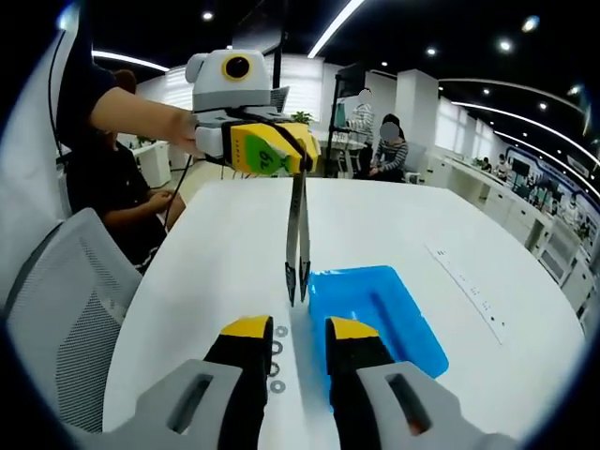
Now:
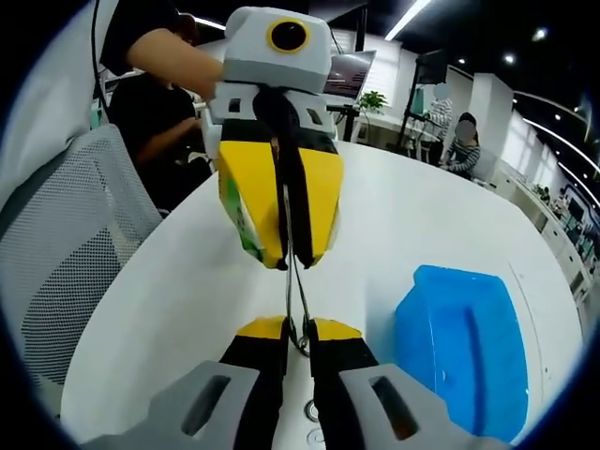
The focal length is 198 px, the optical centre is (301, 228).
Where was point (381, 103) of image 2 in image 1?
[308, 121]
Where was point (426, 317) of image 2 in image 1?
[316, 304]
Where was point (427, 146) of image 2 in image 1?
[356, 154]
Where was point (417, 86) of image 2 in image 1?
[338, 101]
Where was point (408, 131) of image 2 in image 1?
[334, 145]
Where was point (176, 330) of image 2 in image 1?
[178, 346]
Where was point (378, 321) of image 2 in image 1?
[299, 314]
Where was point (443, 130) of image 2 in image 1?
[370, 135]
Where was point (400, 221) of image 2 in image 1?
[314, 242]
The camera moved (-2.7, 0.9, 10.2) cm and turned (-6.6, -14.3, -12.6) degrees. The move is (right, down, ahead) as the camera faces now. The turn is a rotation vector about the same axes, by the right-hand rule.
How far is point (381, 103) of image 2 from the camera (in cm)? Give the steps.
In image 1: (308, 121)
Lens distortion: too large to triangulate
Depth by eye ≈ 227.7 cm
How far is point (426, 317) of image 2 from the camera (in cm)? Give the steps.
In image 1: (316, 304)
Lens distortion: too large to triangulate
Depth by eye ≈ 9.6 cm
